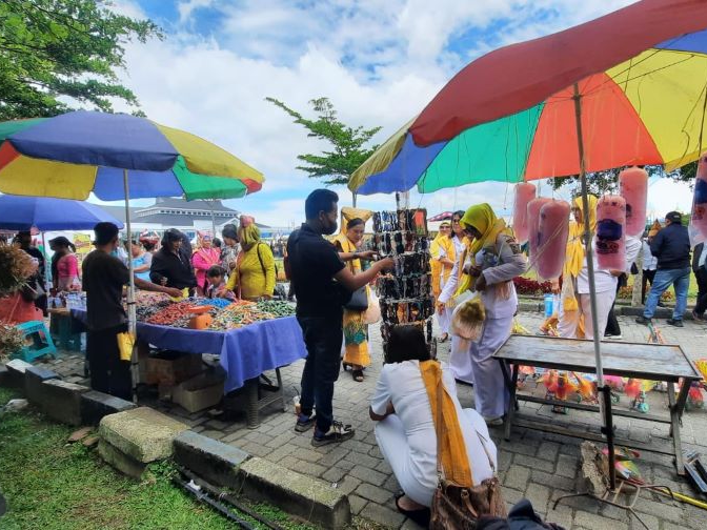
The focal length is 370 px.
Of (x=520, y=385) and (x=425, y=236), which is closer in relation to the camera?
(x=425, y=236)

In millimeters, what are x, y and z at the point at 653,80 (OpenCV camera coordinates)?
(2511, -1540, 2999)

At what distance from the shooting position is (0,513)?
80.1 inches

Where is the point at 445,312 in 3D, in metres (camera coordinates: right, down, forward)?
(1.47, 0.76, 5.83)

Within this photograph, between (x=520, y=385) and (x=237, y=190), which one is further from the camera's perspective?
(x=237, y=190)

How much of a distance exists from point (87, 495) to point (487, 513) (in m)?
2.70

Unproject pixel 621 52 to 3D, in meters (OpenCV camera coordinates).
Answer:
(1.07, -0.85, 1.44)

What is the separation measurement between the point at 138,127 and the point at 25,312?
4582mm

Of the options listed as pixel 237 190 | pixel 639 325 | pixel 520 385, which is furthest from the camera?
pixel 639 325

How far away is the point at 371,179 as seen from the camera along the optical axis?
4654 mm

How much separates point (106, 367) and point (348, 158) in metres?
11.9

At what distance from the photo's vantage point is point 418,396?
6.72 feet

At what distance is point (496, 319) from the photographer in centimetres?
326

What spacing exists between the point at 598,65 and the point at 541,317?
7138 mm

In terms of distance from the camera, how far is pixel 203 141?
3.81 metres

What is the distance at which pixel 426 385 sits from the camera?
205cm

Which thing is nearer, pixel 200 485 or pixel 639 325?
pixel 200 485

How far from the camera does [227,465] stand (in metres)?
2.58

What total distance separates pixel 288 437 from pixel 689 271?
717cm

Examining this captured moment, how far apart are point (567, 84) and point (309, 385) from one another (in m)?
2.87

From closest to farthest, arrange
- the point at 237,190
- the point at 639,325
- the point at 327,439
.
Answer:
the point at 327,439 → the point at 237,190 → the point at 639,325

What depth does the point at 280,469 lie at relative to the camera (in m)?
2.49

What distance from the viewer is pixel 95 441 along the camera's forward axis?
130 inches
